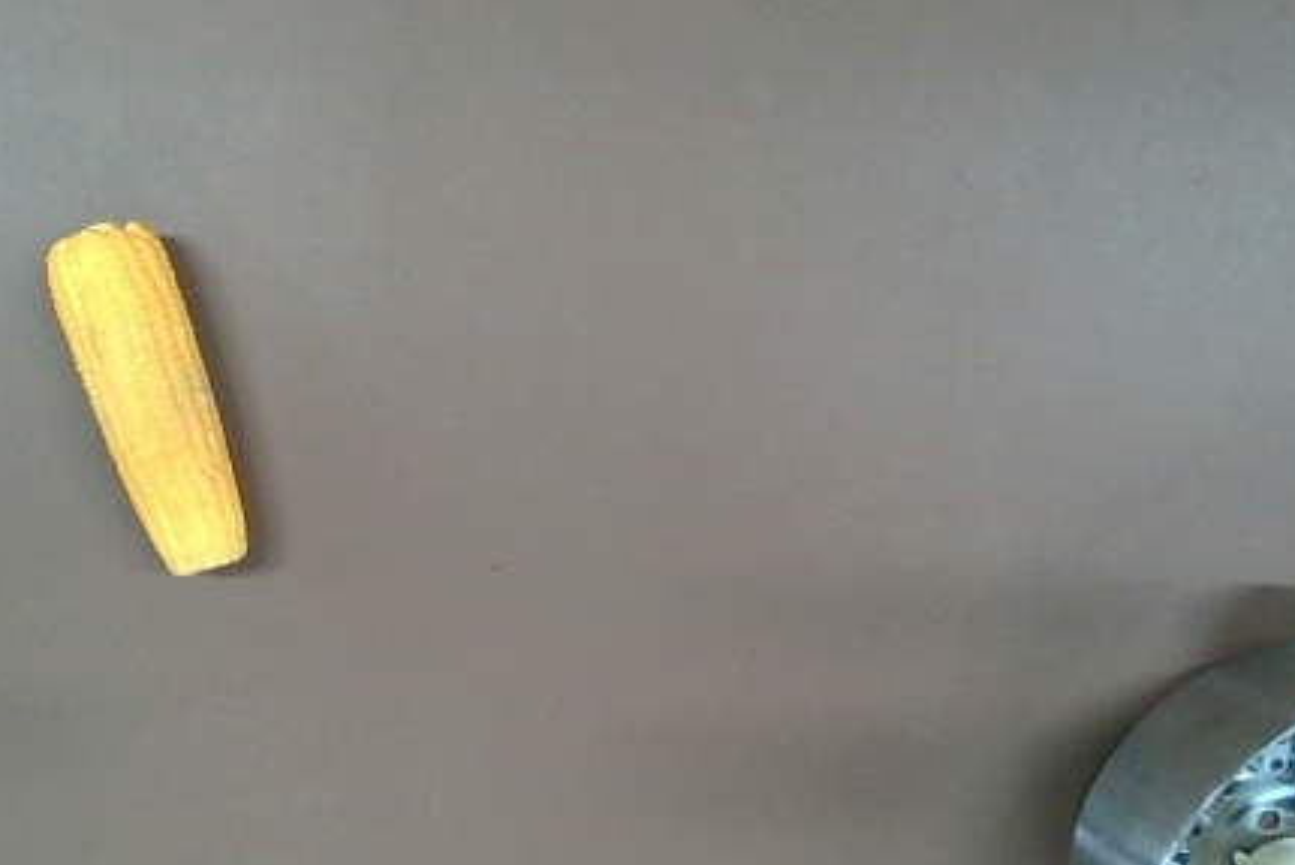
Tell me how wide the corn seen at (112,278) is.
4.8 cm
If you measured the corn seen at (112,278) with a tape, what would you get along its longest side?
15.3 cm
